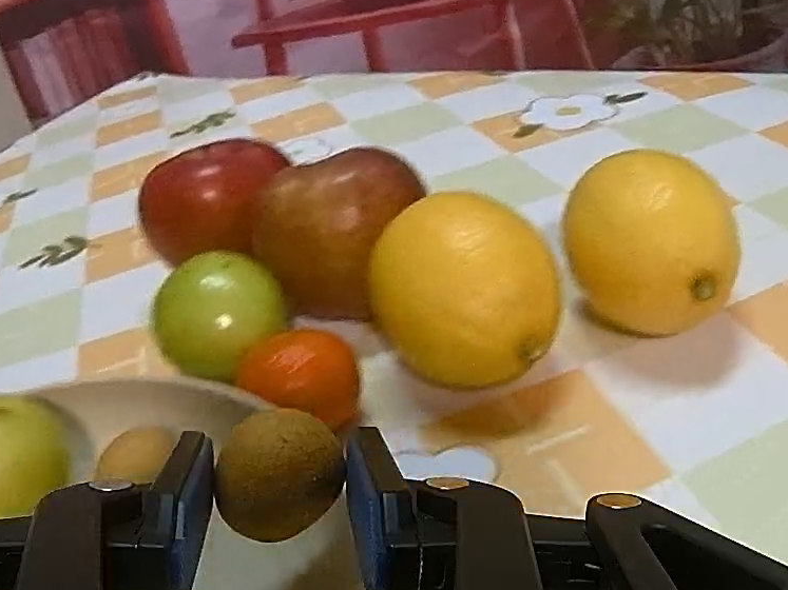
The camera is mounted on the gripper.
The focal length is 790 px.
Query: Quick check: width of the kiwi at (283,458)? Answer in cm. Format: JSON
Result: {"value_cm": 2.2}
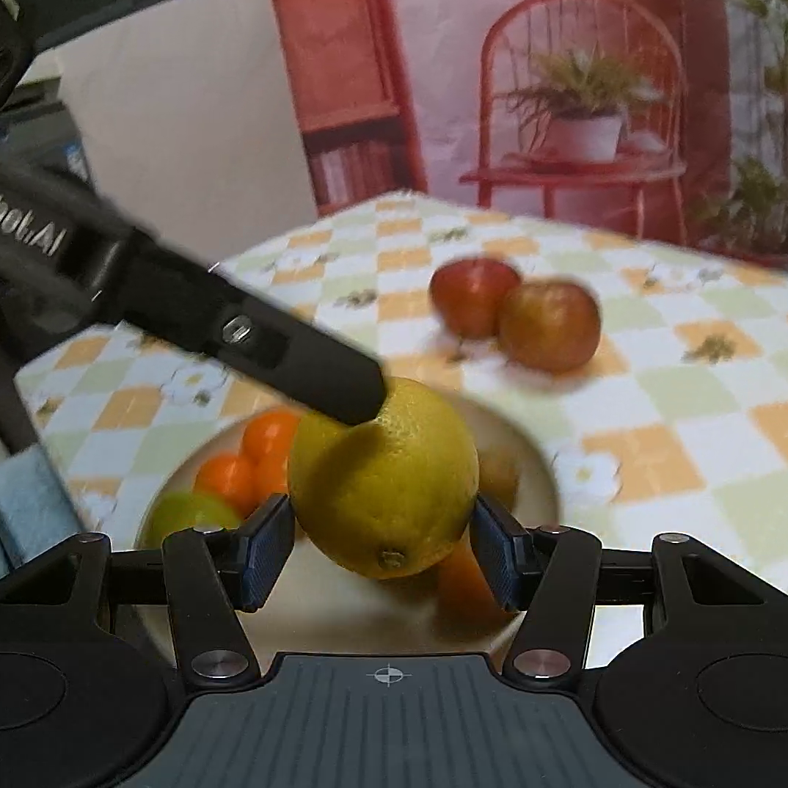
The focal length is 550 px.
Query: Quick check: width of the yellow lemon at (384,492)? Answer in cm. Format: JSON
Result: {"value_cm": 4.8}
